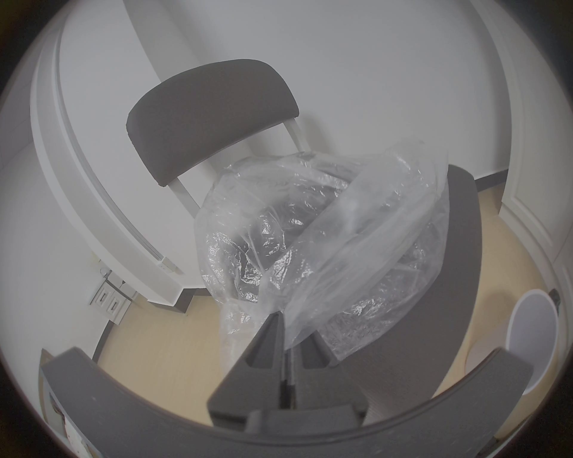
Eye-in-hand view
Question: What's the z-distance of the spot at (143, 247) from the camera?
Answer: 622 millimeters

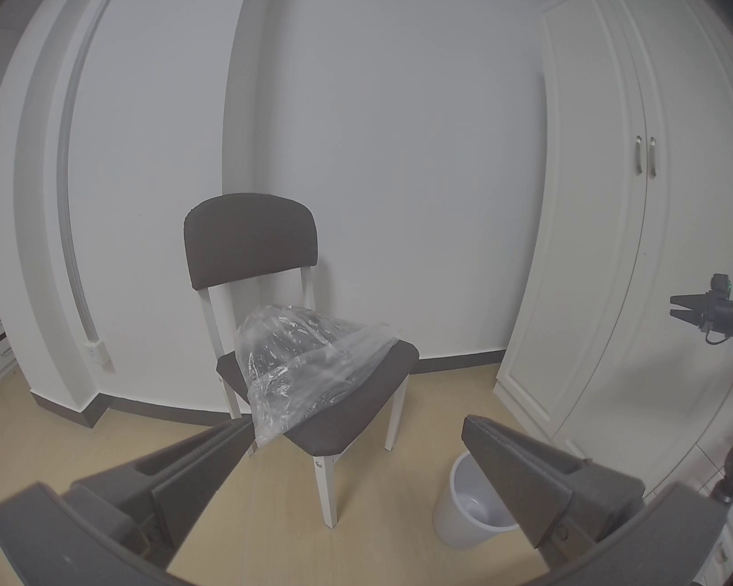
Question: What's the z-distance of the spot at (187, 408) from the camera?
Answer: 659 millimeters

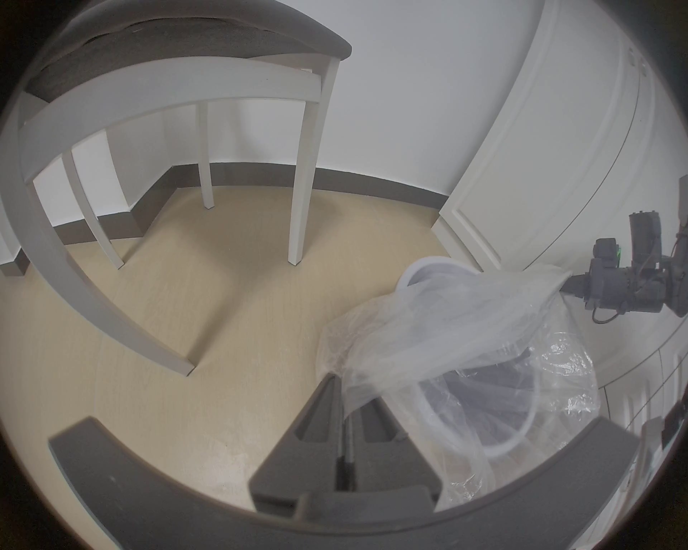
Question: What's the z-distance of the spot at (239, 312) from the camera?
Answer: 347 millimeters

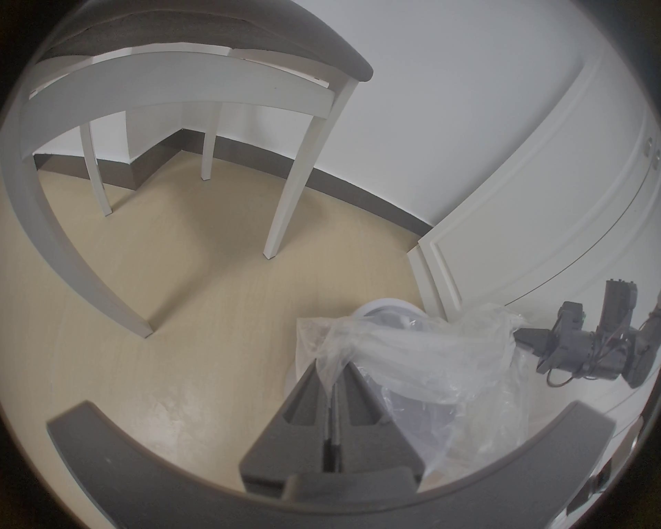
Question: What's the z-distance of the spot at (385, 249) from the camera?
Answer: 732 millimeters

